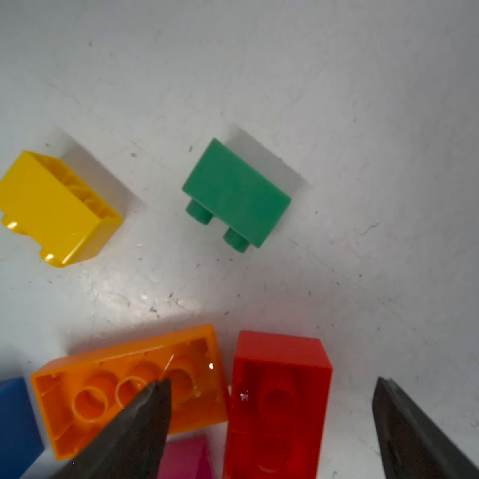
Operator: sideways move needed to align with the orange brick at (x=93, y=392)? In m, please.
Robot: left by 0.067
